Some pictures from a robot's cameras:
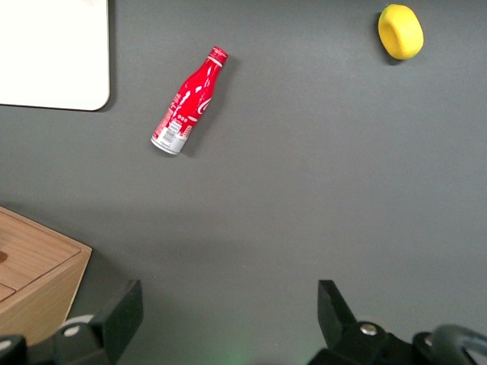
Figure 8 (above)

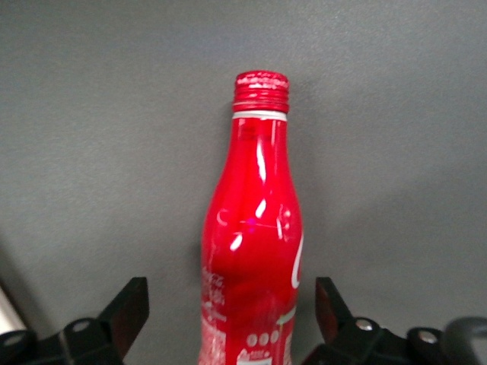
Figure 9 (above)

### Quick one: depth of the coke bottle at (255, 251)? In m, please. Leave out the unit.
0.128

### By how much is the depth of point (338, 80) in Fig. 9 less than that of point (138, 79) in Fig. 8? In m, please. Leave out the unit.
0.352

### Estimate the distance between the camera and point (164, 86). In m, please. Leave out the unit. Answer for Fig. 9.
0.171

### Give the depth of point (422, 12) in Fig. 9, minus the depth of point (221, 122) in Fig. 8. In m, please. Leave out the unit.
-0.360

